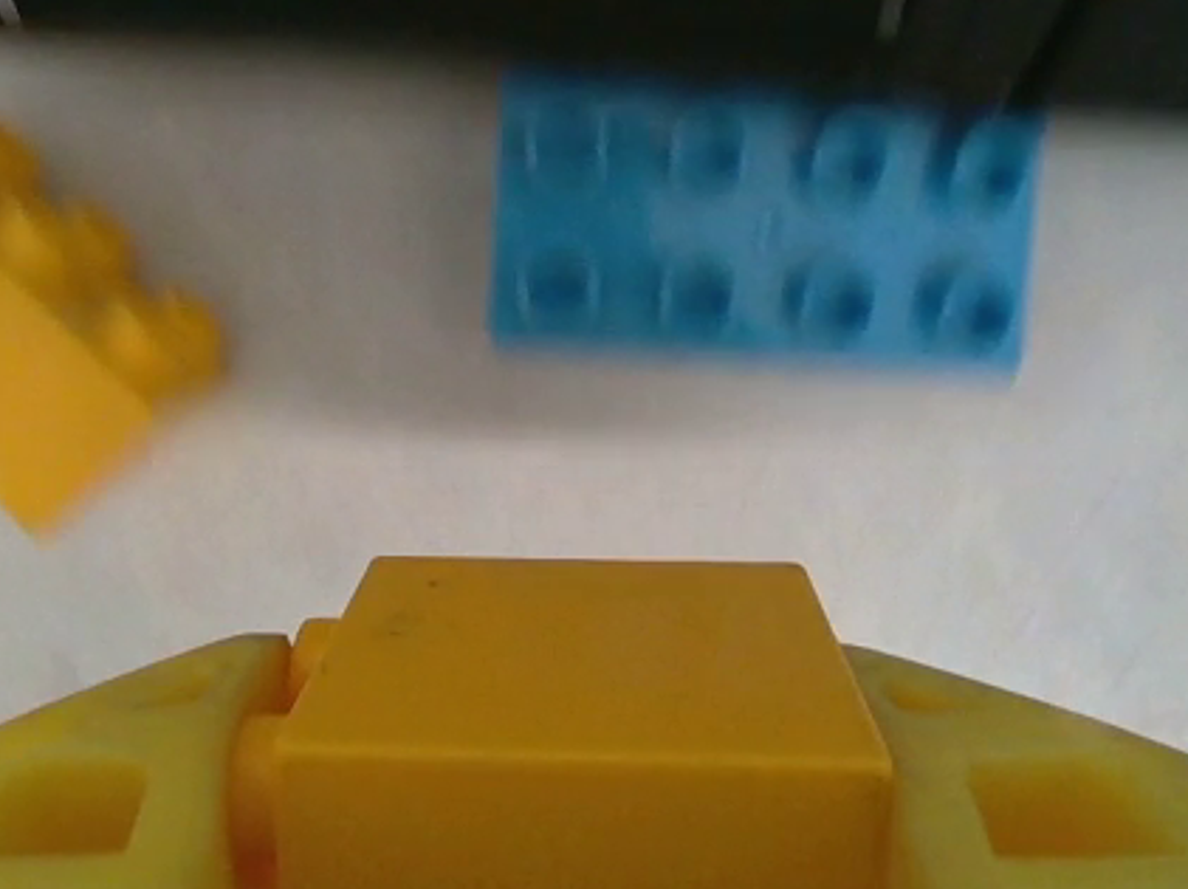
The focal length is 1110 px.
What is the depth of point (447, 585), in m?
0.082
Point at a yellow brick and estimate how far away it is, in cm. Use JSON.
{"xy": [582, 783], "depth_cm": 5.9}
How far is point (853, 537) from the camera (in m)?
0.151
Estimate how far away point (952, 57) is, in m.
0.111
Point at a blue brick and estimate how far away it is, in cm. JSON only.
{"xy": [766, 224], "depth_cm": 12.8}
